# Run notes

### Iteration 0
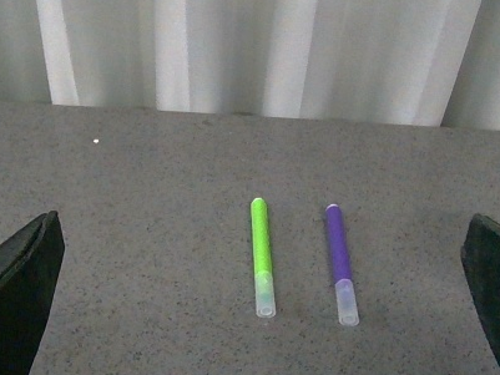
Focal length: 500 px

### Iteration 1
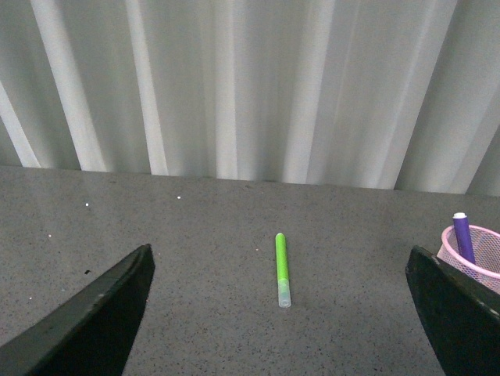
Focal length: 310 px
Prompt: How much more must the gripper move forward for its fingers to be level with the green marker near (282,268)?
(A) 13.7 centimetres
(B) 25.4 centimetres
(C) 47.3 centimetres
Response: B

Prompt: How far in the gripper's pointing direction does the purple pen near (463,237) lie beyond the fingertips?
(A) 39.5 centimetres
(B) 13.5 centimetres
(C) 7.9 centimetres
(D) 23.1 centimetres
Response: D

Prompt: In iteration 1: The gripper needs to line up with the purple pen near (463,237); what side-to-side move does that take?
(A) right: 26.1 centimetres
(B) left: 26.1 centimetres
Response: A

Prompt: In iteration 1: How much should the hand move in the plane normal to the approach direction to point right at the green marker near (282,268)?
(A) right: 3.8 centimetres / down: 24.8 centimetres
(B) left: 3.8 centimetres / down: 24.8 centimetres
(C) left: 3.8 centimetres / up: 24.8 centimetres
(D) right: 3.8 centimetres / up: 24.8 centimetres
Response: A

